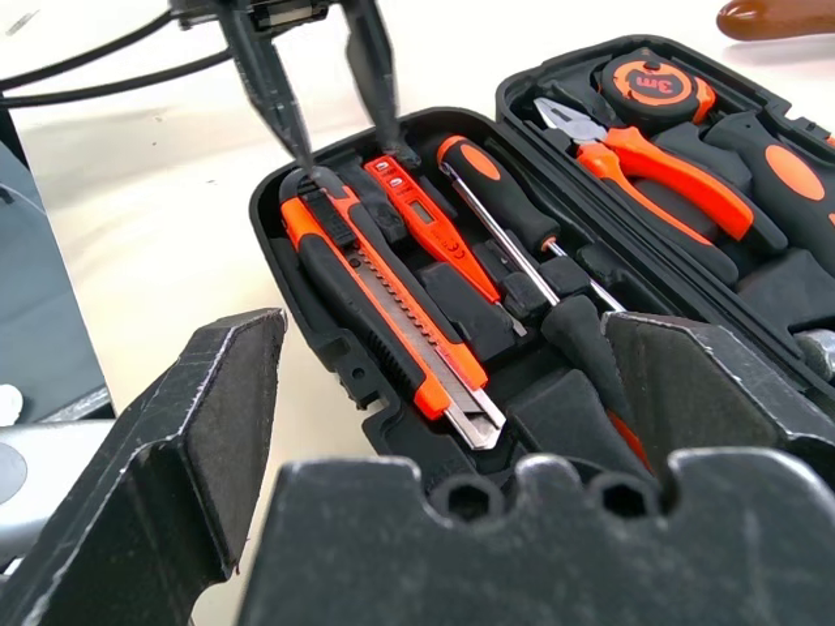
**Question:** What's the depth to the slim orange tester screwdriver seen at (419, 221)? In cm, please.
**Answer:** Looks like 24.8 cm.

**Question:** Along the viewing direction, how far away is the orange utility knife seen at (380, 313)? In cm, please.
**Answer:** It's about 21.2 cm away.

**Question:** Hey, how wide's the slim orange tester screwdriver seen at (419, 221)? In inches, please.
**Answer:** That'd be about 0.7 in.

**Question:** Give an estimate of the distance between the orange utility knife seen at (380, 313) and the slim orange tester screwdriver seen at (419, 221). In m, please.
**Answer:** About 0.059 m apart.

